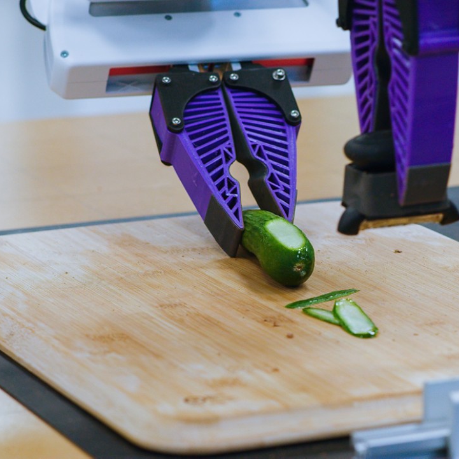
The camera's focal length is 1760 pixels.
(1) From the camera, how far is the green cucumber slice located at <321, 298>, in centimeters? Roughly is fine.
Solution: 108cm
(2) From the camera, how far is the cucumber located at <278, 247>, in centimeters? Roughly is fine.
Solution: 109cm
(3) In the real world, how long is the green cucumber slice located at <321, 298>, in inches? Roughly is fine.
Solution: 2in
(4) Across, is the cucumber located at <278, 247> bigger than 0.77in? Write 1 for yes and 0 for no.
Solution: 1
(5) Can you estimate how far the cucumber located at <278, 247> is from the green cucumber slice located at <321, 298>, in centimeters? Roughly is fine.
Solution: 4cm
